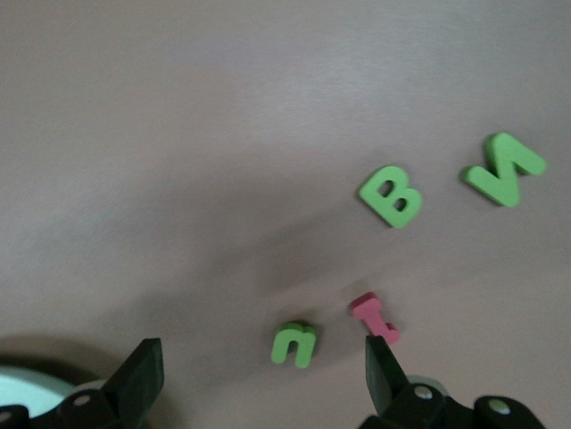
Checking the small green letter @ (397, 216) against the green n-shaped letter @ (508, 155), the one nearer my gripper is the small green letter.
